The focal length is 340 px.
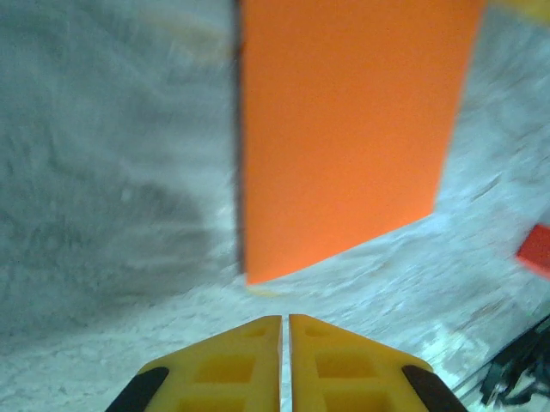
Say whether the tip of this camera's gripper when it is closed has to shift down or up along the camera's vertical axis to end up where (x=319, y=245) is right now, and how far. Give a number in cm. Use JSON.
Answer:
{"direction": "up", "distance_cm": 2.1}

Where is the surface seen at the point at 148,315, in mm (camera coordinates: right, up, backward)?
(-38, -31, -96)

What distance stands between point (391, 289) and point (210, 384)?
0.127m

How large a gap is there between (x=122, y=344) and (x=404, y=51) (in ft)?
0.409

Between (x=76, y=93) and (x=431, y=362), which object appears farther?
(x=431, y=362)

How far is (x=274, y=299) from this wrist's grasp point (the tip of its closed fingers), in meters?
0.030

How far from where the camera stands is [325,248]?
0.126 metres

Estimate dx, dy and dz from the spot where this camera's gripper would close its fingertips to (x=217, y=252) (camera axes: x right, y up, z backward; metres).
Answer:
(-0.020, 0.021, -0.008)

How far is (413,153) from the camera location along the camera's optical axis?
0.131 meters

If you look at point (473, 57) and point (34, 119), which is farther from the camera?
point (473, 57)

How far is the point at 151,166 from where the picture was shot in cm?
8.0

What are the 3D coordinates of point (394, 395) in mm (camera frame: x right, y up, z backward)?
(19, -31, -54)

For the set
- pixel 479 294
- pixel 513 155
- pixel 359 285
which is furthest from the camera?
pixel 479 294

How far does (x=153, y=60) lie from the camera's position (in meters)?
0.072

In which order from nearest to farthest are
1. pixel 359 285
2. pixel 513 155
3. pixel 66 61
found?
pixel 66 61
pixel 359 285
pixel 513 155

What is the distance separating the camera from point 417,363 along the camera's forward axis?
6.3 centimetres

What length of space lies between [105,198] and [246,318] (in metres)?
0.065

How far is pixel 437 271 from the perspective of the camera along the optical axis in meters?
0.186

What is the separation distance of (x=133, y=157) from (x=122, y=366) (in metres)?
0.064

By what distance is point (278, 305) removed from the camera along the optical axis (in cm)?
12.5

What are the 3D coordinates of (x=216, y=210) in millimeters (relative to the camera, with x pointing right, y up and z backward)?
(-17, -1, -95)

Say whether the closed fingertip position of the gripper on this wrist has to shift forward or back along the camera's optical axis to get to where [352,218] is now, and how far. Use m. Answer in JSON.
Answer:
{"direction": "forward", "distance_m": 0.035}

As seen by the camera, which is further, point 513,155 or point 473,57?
point 513,155

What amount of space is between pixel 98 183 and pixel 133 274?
2.7 cm

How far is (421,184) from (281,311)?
0.079 m

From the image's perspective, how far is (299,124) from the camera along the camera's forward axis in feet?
0.320

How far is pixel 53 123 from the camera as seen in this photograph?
0.067 m
